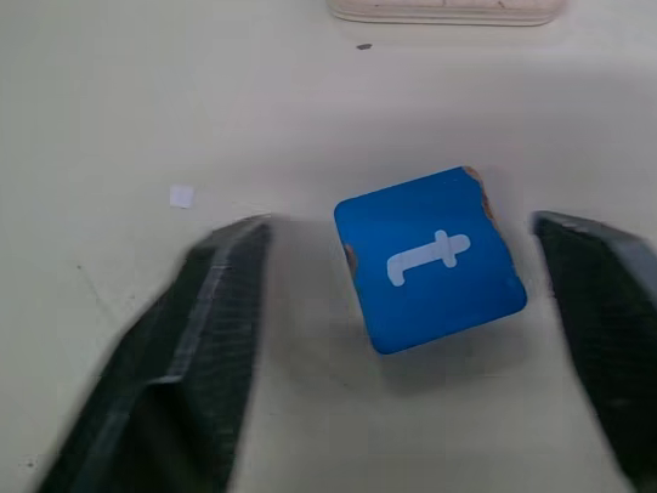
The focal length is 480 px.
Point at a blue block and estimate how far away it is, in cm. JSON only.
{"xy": [434, 273], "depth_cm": 9.1}
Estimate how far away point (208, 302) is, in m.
0.068
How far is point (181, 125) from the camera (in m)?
0.109
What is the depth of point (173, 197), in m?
0.104
